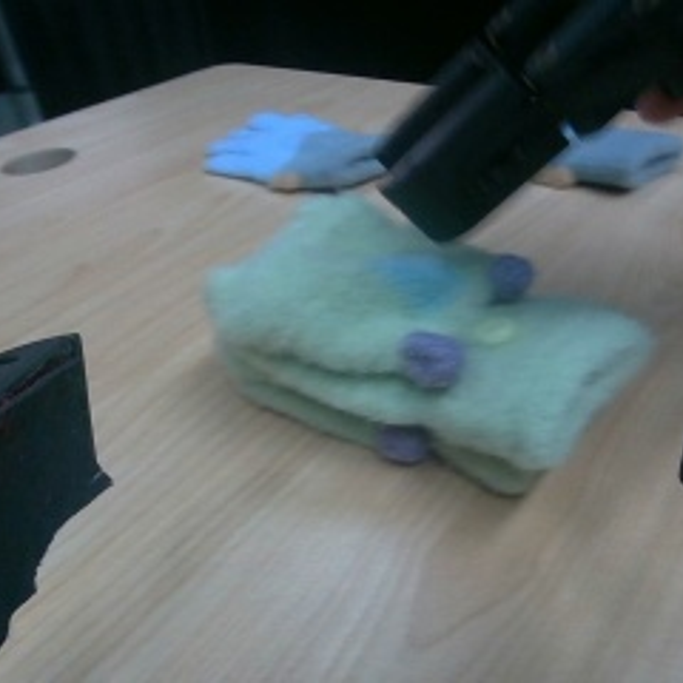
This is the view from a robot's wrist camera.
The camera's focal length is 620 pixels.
**will need to grip the purple pompom at column 433, row 351, how wide is it**
It's about 1.4 centimetres across.

**Depth estimate for the purple pompom at column 433, row 351, please.**
It's roughly 15.0 centimetres from the lens.

